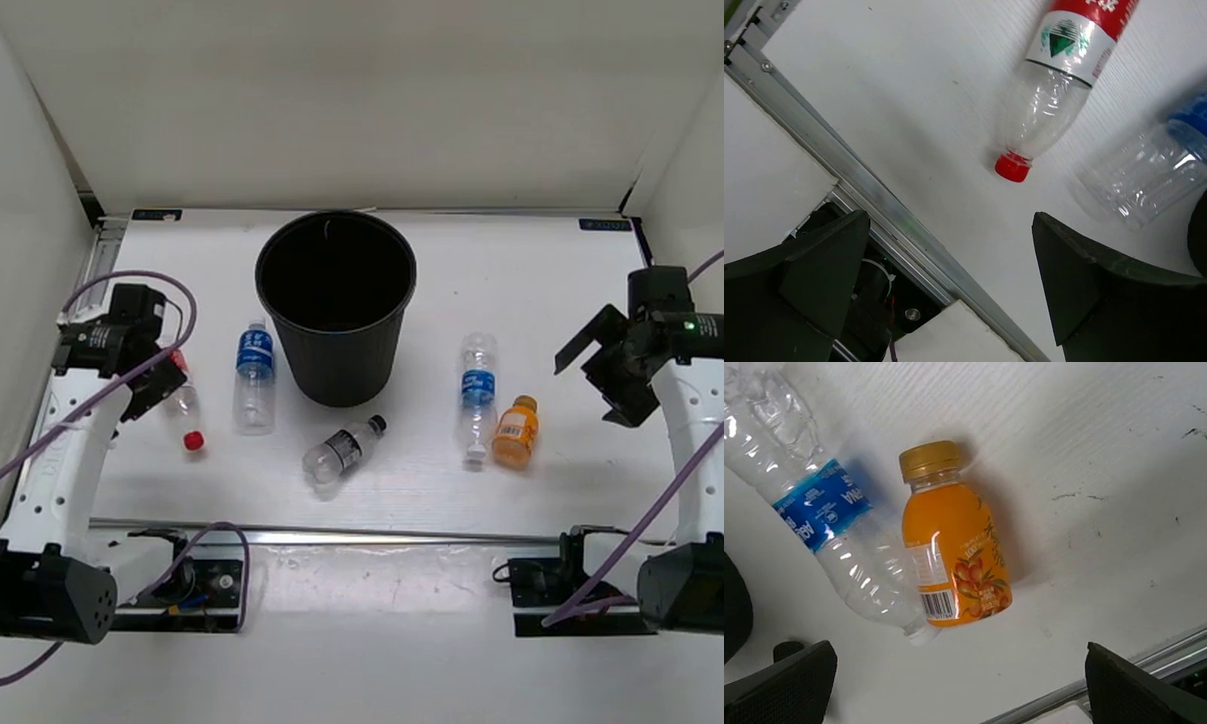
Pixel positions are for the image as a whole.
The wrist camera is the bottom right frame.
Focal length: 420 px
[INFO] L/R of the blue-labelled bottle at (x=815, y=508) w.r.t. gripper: Left
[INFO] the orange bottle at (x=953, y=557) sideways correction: 1 centimetre to the left
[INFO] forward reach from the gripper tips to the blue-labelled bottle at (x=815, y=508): 14 centimetres
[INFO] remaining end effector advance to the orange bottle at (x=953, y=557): 11 centimetres
